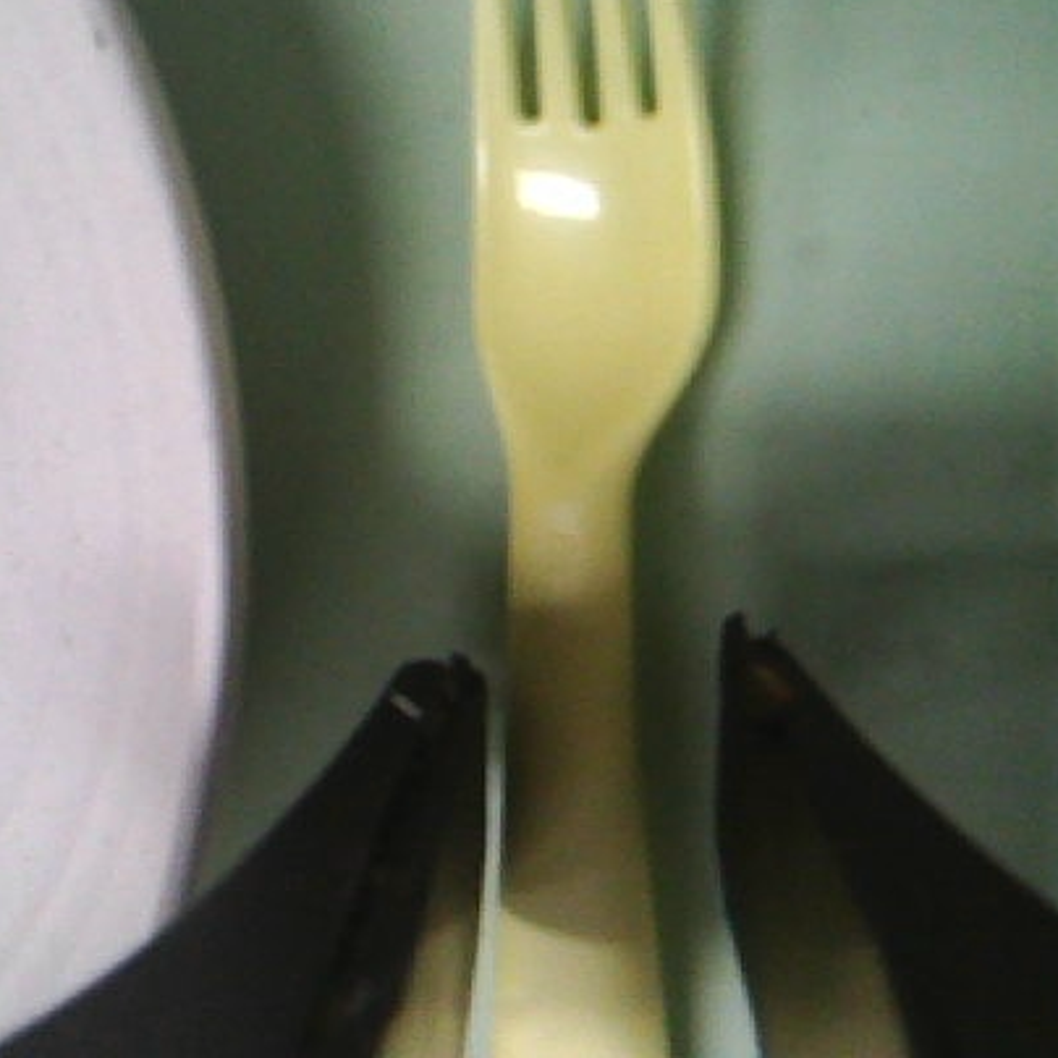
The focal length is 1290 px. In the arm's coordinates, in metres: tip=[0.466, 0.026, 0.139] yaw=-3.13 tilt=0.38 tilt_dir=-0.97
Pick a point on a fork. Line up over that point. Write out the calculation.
Fork: pixel (593, 147)
Spot straight below the gripper: (623, 722)
Error right in the picture ≈ -0.002 m
Error up in the picture ≈ 0.055 m
Picture right, in the arm's axes = (cos(yaw), sin(yaw)) = (cos(-3.13), sin(-3.13)) = (-1.000, -0.012)
Picture up, in the arm's axes = (-sin(yaw), cos(yaw)) = (0.012, -1.000)
Move = error right * picture right + error up * picture up = -0.002 * (-1.000, -0.012) + 0.055 * (0.012, -1.000) = (0.003, -0.055) m
Target = tip + move = (0.466, 0.026) + (0.003, -0.055) = (0.469, -0.029) m
Length of the move = sqrt(0.003^2 + (-0.055)^2) = 0.055 m
Lined up already (within 0.02 m)? 0.055 >= 0.02, so no
